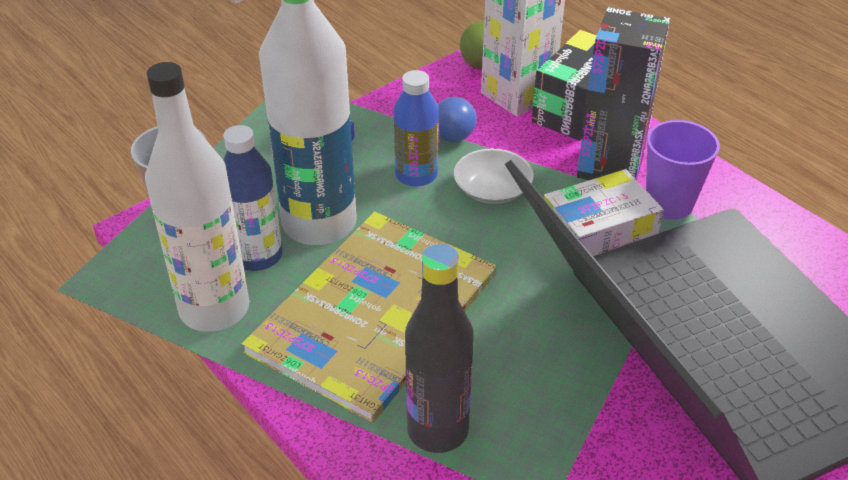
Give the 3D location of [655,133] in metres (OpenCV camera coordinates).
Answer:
(0.267, -0.123, 1.168)

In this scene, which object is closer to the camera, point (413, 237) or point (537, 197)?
point (537, 197)

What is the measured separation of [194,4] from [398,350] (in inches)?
82.97

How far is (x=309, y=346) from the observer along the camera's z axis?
1.03 metres

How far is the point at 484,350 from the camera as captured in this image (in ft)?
3.43

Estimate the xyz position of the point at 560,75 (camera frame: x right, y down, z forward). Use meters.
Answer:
(0.170, -0.205, 1.264)

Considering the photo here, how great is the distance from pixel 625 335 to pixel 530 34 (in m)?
0.42

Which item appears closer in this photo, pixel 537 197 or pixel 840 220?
pixel 537 197

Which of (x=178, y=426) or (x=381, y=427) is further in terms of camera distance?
(x=178, y=426)

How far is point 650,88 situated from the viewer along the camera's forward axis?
1.12 meters

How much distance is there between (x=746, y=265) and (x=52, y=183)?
170.7 cm

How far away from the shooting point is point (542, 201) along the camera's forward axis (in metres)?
0.93

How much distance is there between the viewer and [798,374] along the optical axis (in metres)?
1.01

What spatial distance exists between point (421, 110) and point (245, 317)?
0.31 meters

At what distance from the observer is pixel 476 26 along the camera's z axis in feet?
4.51

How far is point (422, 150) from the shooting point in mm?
1196

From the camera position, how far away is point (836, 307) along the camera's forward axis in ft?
3.52
